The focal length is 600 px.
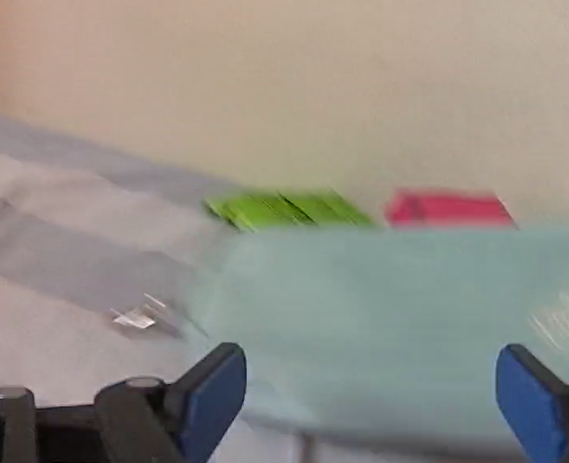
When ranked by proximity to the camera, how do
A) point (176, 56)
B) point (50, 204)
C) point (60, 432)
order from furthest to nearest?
point (176, 56), point (50, 204), point (60, 432)

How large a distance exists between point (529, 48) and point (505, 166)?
3.10 inches

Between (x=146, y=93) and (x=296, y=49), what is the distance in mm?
114

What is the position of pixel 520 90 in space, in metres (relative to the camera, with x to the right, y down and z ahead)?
(0.145, -0.088, 0.346)

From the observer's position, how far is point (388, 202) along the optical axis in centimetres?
40.3

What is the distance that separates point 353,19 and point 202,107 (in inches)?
4.73

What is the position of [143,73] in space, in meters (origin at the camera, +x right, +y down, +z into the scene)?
(-0.101, -0.109, 0.405)

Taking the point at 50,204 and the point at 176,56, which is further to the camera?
the point at 176,56

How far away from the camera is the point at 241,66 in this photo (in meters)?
0.385

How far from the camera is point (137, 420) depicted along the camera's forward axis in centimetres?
8.9

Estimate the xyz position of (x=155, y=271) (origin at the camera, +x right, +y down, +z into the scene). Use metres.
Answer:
(-0.066, 0.020, 0.304)

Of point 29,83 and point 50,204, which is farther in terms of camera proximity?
point 29,83

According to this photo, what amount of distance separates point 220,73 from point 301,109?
59 millimetres

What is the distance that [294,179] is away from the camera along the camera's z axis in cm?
41.2

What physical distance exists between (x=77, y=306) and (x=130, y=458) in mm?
205

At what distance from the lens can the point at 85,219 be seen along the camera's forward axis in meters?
0.334

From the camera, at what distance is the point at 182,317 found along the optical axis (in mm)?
276

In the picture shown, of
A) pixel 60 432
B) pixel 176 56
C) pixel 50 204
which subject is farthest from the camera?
pixel 176 56

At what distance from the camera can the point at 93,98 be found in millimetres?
424

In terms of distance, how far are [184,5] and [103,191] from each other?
13.1cm

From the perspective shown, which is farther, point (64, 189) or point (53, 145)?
point (53, 145)

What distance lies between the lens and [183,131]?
0.417 m

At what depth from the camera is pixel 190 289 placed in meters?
0.295
